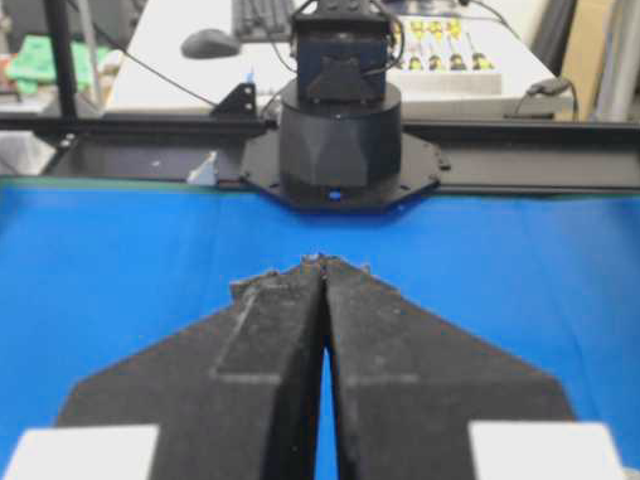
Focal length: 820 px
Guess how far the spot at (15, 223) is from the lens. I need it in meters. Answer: 0.779 m
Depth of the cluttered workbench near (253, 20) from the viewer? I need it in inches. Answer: 58.9 in
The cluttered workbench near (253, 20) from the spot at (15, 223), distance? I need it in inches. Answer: 32.7 in
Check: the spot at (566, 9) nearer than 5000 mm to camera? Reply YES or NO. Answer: YES
